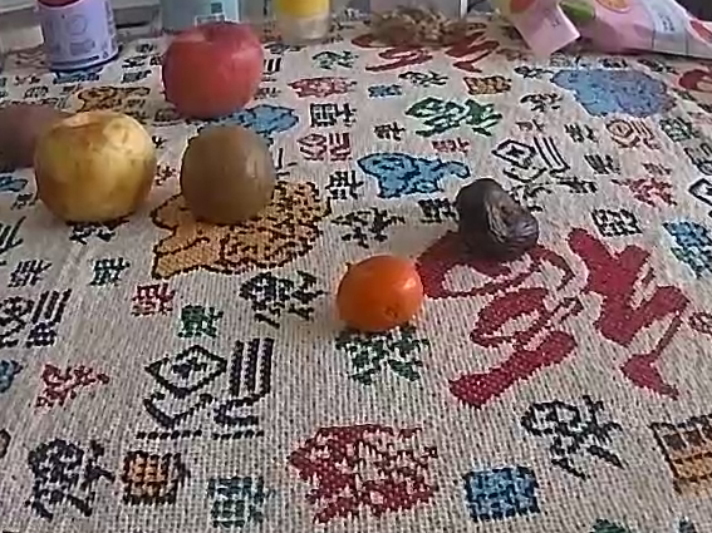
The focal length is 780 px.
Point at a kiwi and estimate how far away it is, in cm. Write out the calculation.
Location: (227, 173)
Opposite edges: (227, 124), (227, 226)
Span in the image = 226 − 124 = 102 px
Real span ≈ 4.9 cm
Distance = focal length × real span / span in the image = 780 × 4.9 / 102 = 37.5 cm
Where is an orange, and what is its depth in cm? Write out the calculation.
Location: (381, 292)
Opposite edges: (334, 305), (424, 282)
Span in the image = √((424 − 334)² + (305 − 282)²) = 93 px
Real span ≈ 3.6 cm
Distance = focal length × real span / span in the image = 780 × 3.6 / 93 = 30.2 cm
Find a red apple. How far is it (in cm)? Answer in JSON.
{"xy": [211, 69], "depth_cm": 45.5}
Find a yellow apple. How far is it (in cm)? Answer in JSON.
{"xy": [96, 167], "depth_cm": 34.9}
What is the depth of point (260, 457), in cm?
25.1
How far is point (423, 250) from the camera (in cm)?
35.1
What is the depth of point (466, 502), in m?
0.236
